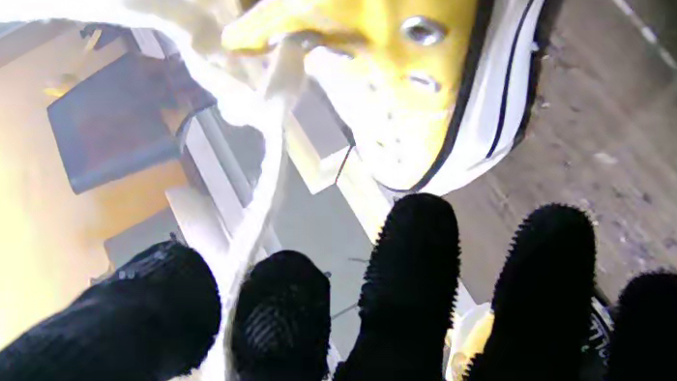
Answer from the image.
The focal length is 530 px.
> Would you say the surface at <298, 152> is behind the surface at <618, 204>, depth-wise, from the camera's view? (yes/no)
yes
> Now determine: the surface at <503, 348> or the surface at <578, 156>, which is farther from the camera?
surface at <578, 156>
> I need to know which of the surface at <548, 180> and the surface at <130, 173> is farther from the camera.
surface at <130, 173>
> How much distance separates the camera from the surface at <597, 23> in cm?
12.5
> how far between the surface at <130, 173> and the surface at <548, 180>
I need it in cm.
54.7
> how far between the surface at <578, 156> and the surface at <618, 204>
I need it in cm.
1.9
